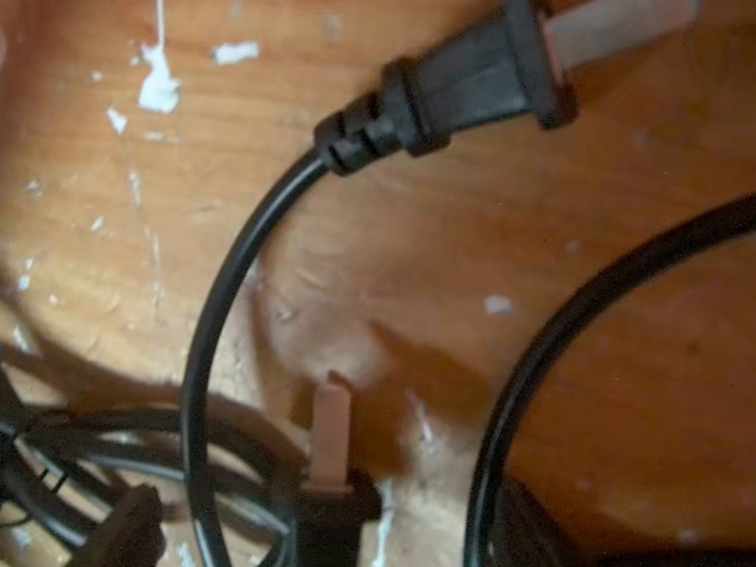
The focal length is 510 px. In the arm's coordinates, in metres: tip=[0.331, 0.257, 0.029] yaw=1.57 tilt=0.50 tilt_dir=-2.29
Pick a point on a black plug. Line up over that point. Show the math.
Black plug: at (492, 77)
Going straight down, the gripper lands at: (343, 490)
Offset right in the picture ≈ 0.026 m
Offset up in the picture ≈ 0.073 m
Picture right, in the arm's axes = (cos(yaw), sin(yaw)) = (cos(1.57), sin(1.57)) = (0.001, 1.000)
Picture up, in the arm's axes = (-sin(yaw), cos(yaw)) = (-1.000, 0.001)
Move = offset right × picture right + offset up × picture up = 0.026 × (0.001, 1.000) + 0.073 × (-1.000, 0.001) = (-0.073, 0.026) m
Goal = tip + move = (0.331, 0.257) + (-0.073, 0.026) = (0.258, 0.283) m
Length of the move = √((-0.073)² + 0.026²) = 0.077 m
Lined up before moving (within 0.02 m)? 0.077 ≥ 0.02, so no
